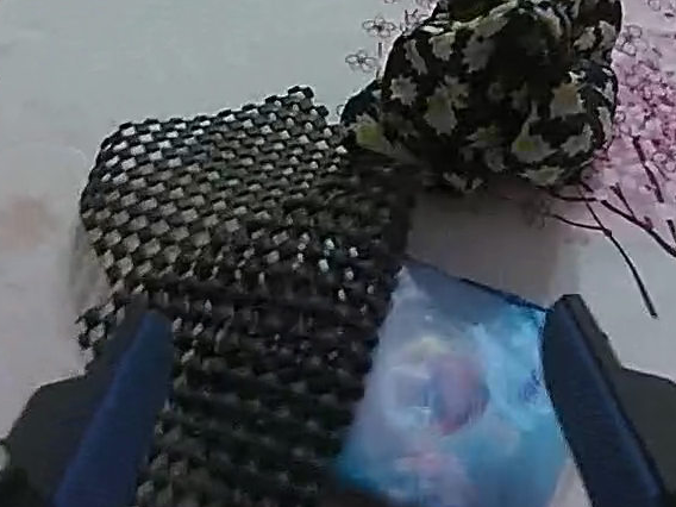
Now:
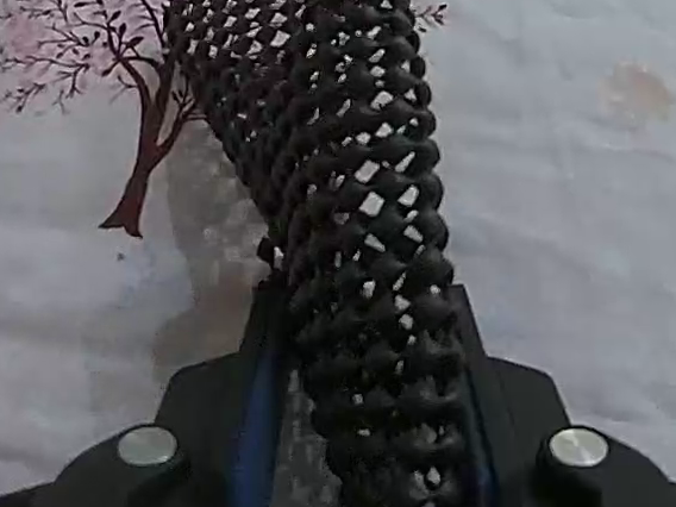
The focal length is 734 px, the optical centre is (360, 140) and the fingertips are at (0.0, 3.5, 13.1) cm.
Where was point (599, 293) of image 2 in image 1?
out of view
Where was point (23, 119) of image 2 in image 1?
out of view
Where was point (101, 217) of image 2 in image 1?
out of view
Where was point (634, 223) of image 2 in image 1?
out of view
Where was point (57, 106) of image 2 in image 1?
out of view
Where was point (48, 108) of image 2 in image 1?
out of view
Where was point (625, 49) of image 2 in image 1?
[22, 179]
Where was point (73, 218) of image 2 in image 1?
out of view
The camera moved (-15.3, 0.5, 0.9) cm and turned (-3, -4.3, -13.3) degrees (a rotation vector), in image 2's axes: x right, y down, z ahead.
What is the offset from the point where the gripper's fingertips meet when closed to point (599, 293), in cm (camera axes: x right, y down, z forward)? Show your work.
In image 1: out of view, so can't triangulate
Depth by eye: about 14.2 cm
Right of the camera: about 4.9 cm
Down from the camera: about 3.1 cm
From the fingertips = (right, down, depth) - fingertips = (4.9, 3.1, 14.2) - (0.0, 3.5, 13.1) = (4.9, -0.4, 1.1) cm
Would closing now pinch that exact spot? maybe
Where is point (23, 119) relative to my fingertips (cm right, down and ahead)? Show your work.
In image 1: out of view, so can't triangulate
Depth by eye: about 14.9 cm
Right of the camera: about -7.4 cm
Down from the camera: about -0.5 cm
From the fingertips = (right, down, depth) - fingertips = (-7.4, -0.5, 14.9) - (0.0, 3.5, 13.1) = (-7.4, -4.0, 1.8) cm
Would closing now pinch that exact spot? no
